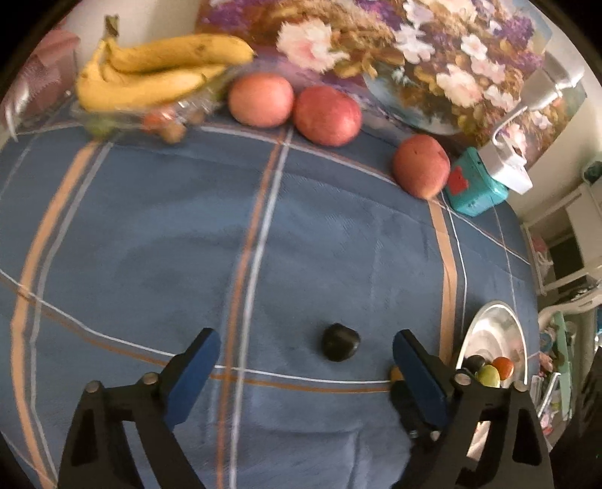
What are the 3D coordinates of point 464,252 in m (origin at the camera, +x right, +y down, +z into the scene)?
(0.218, -0.017, 0.260)

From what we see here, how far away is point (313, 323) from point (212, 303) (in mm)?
78

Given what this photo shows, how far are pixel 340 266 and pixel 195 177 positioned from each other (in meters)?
0.153

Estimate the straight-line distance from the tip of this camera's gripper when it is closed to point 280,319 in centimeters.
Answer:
4.2

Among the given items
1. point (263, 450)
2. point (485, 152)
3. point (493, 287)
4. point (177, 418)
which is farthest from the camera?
point (493, 287)

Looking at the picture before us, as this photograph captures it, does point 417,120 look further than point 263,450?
Yes

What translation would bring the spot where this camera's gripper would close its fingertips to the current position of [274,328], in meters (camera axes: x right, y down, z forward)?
(-0.022, 0.013, 0.034)

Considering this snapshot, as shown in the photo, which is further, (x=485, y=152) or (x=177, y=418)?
(x=485, y=152)

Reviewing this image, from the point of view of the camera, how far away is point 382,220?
0.225 meters

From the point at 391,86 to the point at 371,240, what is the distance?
0.215m

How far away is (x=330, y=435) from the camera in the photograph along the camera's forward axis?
0.479ft

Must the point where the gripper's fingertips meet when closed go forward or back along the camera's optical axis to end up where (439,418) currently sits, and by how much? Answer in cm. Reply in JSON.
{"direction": "back", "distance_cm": 7.1}

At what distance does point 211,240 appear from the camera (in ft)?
0.560

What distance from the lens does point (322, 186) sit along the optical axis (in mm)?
215

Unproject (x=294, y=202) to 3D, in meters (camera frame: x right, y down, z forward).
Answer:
(-0.009, -0.055, 0.201)

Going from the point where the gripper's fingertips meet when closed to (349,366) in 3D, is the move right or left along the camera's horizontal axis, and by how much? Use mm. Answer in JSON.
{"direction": "right", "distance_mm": 36}

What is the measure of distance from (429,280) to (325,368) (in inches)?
5.65

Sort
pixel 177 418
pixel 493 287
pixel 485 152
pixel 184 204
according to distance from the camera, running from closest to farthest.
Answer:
pixel 177 418, pixel 184 204, pixel 485 152, pixel 493 287

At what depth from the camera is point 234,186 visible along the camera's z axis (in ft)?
0.622

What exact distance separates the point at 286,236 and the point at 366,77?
0.768 feet

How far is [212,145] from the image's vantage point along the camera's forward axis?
0.199 metres

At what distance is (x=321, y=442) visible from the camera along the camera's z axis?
0.142 metres

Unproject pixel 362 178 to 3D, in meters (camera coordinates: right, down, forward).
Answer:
(0.066, -0.097, 0.242)

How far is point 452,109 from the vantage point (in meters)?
0.224

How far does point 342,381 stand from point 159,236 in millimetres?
186

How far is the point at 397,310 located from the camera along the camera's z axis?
0.199m

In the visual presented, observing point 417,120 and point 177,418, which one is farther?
point 417,120
